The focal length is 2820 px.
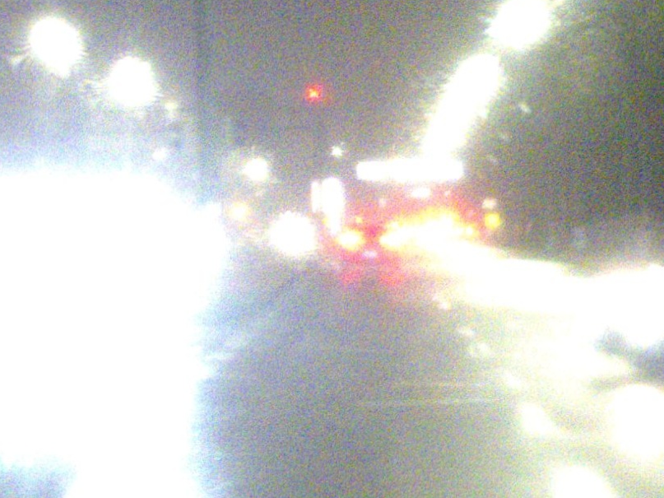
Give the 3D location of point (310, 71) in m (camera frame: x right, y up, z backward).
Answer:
(-0.32, 2.64, -42.29)

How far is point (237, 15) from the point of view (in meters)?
45.5

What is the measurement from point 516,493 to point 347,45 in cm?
2648

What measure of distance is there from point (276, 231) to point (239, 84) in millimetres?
2253

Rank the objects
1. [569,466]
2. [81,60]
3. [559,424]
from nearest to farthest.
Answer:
[569,466] < [559,424] < [81,60]

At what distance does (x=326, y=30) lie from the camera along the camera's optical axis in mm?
42335

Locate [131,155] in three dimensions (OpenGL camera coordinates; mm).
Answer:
(-2991, 1387, -42222)

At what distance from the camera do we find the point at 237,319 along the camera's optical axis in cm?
4233

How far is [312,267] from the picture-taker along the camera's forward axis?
42308 mm

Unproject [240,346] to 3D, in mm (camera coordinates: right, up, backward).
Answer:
(-1363, -1454, -42306)

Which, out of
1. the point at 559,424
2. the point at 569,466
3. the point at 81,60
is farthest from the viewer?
the point at 81,60

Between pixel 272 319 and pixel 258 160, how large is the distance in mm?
2394

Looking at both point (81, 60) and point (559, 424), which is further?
point (81, 60)

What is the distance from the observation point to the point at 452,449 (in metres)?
19.2

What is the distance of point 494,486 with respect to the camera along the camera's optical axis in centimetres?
1697

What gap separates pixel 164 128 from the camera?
42.3m

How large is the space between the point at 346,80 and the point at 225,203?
2.59 metres

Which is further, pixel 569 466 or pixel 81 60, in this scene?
pixel 81 60

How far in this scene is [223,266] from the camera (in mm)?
42313

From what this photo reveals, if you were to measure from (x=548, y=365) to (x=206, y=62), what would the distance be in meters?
13.9

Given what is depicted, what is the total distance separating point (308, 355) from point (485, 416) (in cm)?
2058

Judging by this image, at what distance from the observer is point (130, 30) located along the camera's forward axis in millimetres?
41994
